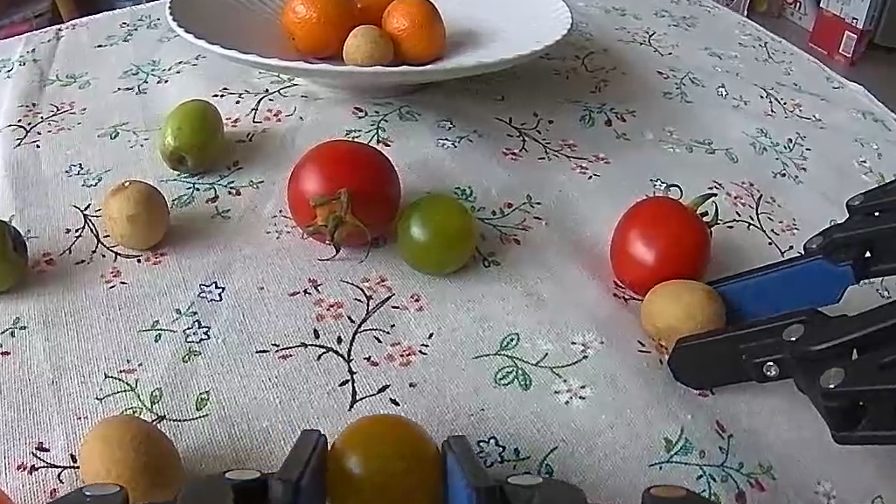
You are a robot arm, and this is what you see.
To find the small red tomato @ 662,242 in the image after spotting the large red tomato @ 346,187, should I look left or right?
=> right
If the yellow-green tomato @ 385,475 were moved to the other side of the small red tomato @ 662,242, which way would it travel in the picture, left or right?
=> right
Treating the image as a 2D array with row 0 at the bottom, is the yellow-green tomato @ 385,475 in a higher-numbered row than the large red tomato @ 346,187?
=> no
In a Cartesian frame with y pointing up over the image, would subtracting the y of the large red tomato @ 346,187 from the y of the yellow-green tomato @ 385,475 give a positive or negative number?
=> negative
